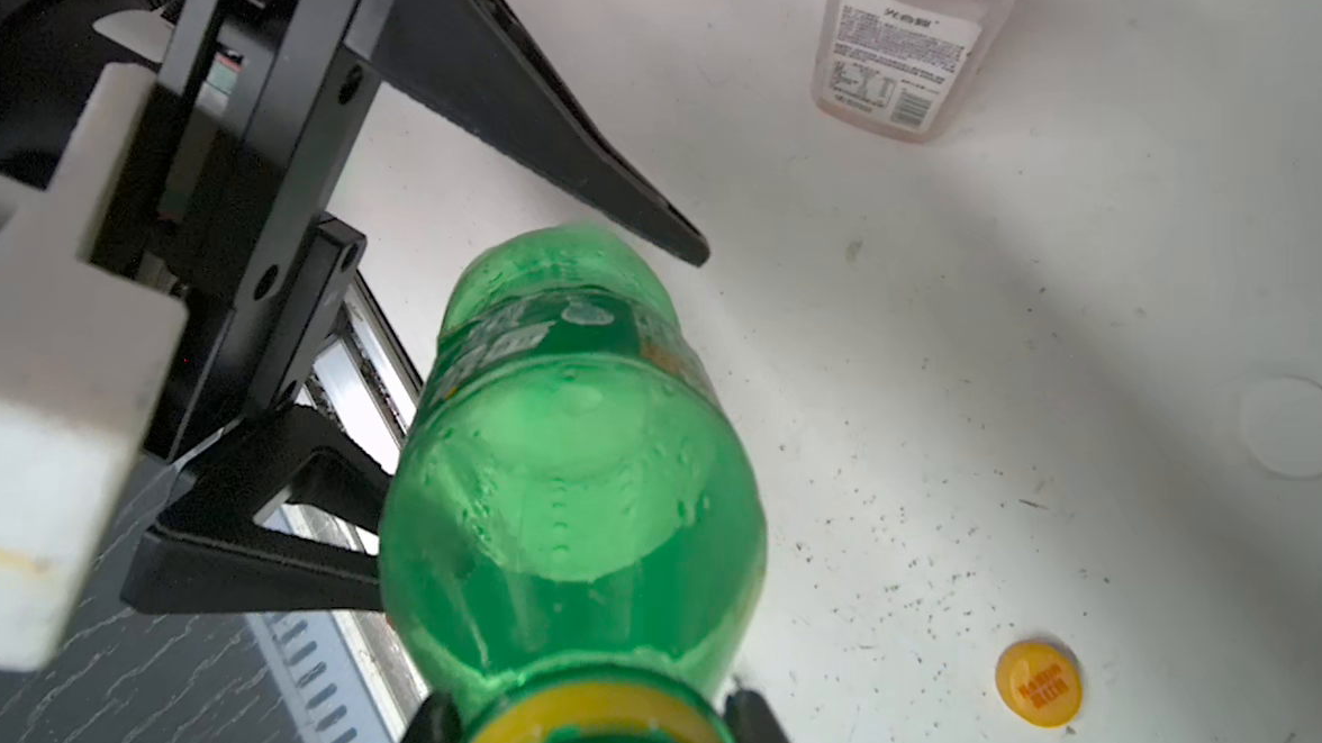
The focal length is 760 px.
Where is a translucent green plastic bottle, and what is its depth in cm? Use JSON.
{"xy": [571, 523], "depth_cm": 9.7}
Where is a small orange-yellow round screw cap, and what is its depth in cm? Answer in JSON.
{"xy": [1037, 672], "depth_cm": 31.4}
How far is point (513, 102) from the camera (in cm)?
12.9
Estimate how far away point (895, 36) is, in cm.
30.1
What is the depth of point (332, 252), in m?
0.183
